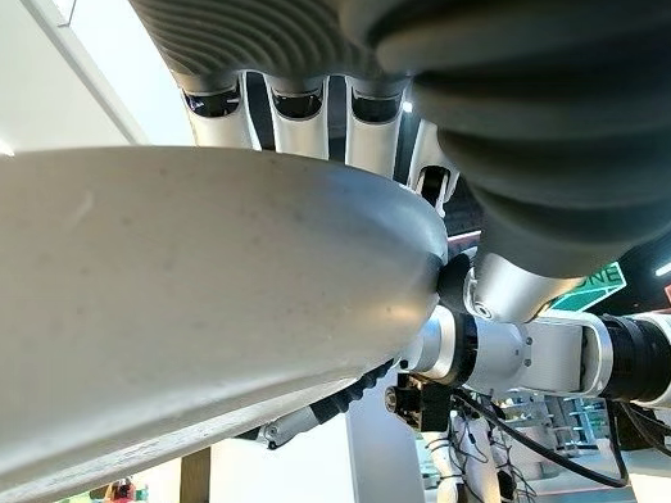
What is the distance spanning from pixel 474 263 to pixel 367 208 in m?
0.04

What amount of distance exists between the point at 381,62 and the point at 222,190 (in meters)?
0.04

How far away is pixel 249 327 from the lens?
0.07m

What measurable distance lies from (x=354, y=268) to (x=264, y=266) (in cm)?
2.2

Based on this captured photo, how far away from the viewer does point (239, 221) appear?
7.4cm

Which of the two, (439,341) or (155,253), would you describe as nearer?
(155,253)

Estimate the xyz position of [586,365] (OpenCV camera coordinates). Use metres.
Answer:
(0.195, 0.089, 0.310)

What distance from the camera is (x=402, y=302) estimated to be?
10.0 centimetres

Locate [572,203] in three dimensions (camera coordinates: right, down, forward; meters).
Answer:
(0.038, -0.008, 0.066)

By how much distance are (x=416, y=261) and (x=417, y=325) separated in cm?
2.1

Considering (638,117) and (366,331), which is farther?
(366,331)

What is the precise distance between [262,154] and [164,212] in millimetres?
21

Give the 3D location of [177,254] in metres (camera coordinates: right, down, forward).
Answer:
(-0.026, 0.001, 0.067)

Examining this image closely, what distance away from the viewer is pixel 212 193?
0.07m

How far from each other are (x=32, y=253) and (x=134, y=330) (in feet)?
0.06

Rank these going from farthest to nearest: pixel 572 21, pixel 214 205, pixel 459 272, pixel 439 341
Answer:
1. pixel 439 341
2. pixel 459 272
3. pixel 214 205
4. pixel 572 21

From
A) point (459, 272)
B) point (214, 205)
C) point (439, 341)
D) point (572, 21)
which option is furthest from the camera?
point (439, 341)

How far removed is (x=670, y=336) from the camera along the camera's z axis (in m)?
0.31

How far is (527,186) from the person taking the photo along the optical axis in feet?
0.22

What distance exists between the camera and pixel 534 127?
0.06 metres

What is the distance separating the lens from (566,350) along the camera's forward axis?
12.40 inches

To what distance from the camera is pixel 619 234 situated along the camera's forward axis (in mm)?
72

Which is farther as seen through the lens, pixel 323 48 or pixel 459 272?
pixel 459 272
